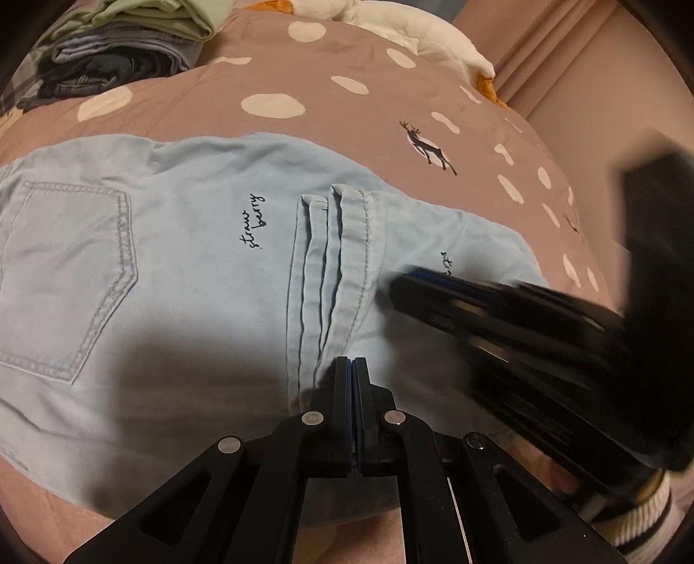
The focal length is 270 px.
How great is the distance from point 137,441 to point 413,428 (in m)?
0.10

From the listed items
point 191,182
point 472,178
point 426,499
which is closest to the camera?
point 426,499

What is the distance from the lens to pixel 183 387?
87 millimetres

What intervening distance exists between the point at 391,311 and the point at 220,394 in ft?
0.31

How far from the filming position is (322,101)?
0.27m

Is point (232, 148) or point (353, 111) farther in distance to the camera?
point (353, 111)

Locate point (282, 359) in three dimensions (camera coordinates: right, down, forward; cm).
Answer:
(-2.8, 3.3, 11.1)

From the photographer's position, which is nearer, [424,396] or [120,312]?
[120,312]

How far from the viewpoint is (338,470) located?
6.1cm

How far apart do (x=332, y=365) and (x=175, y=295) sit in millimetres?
78

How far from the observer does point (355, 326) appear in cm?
13.0

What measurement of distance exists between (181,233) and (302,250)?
0.209 feet

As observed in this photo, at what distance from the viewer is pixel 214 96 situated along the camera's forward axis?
0.654 feet

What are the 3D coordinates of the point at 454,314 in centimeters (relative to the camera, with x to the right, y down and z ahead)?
(5.0, 1.5, 11.8)

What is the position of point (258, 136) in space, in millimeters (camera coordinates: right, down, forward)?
(-57, -95, 148)

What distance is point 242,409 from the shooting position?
3.70 inches

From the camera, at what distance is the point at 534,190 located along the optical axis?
482mm

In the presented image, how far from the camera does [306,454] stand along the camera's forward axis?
0.06 metres

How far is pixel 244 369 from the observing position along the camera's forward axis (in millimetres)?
102

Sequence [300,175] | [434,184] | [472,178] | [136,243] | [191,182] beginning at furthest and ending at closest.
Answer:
1. [472,178]
2. [434,184]
3. [300,175]
4. [191,182]
5. [136,243]

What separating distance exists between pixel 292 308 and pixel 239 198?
0.226ft

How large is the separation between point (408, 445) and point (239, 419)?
0.07 m
